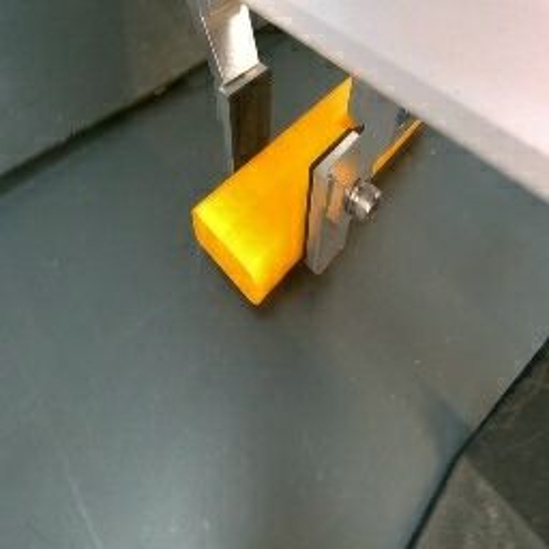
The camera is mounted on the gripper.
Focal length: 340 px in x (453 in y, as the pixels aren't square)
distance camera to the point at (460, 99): 0.06 metres.
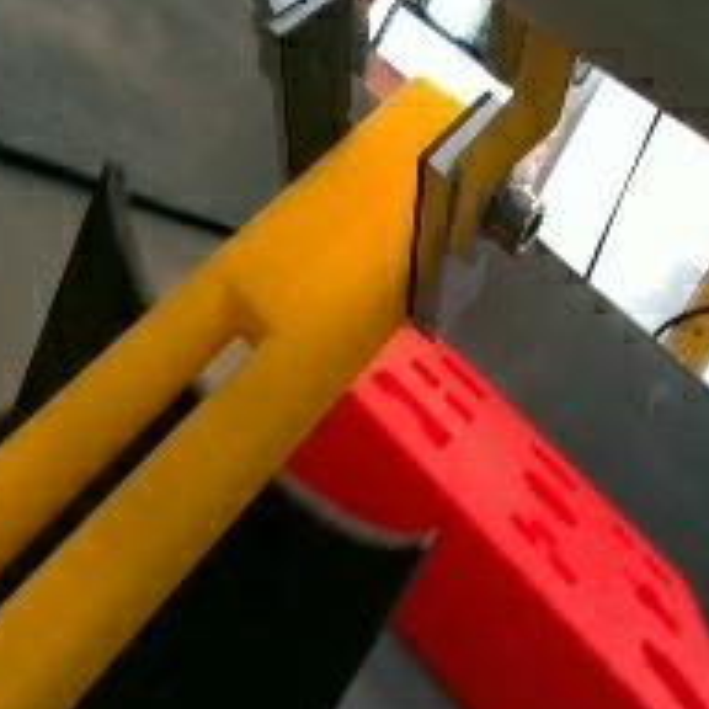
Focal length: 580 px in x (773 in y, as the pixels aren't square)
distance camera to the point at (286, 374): 0.12 metres.
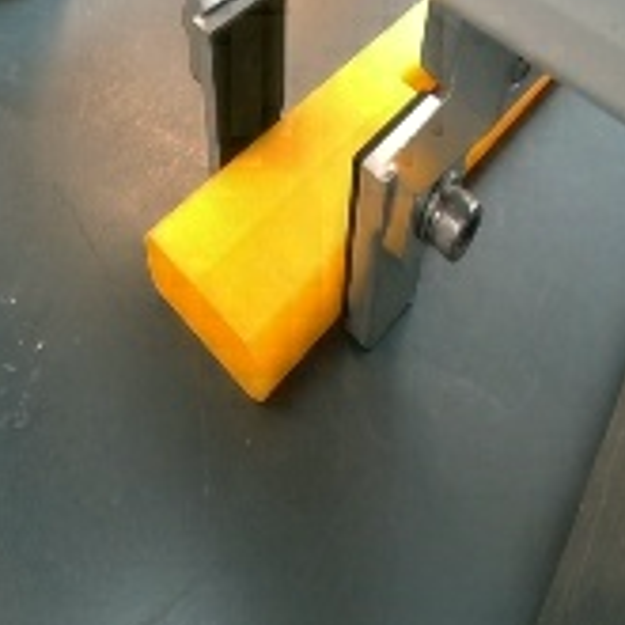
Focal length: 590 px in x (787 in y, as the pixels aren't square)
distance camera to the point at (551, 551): 0.12 metres.
